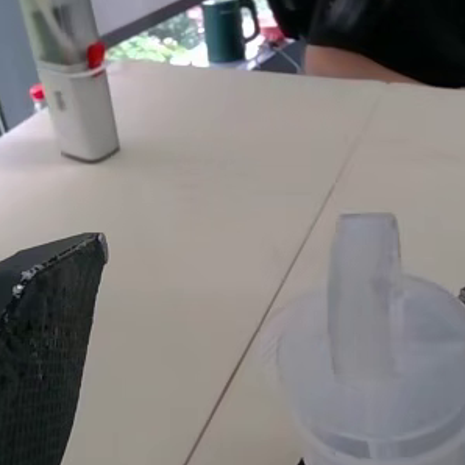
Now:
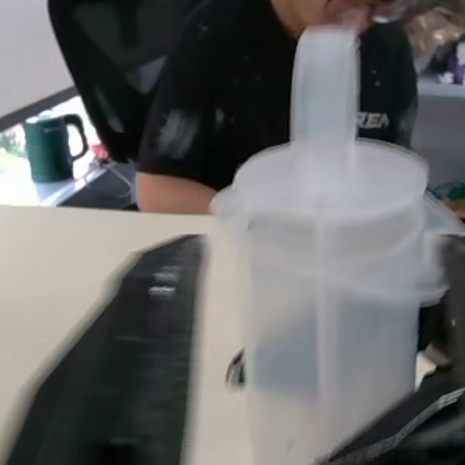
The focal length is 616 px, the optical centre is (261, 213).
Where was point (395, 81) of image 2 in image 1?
out of view
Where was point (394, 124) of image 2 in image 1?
out of view
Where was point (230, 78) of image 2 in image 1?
out of view
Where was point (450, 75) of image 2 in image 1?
out of view
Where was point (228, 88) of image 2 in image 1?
out of view
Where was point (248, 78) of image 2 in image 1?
out of view
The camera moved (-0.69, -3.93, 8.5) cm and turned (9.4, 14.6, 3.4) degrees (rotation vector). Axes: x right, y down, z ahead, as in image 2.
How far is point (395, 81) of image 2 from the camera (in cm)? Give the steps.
In image 1: out of view, so can't triangulate
Depth by eye: about 96.3 cm
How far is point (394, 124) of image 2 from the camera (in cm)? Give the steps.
In image 1: out of view, so can't triangulate
Depth by eye: about 97.4 cm
